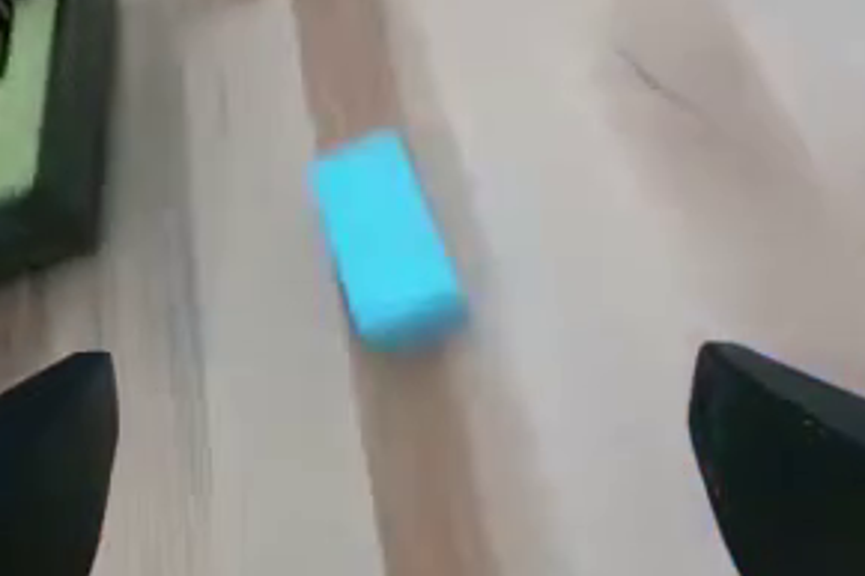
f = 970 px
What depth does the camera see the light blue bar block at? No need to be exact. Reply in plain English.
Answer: The depth of the light blue bar block is 255 mm.
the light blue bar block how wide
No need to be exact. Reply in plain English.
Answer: Side to side, the width of the light blue bar block is about 29 mm.
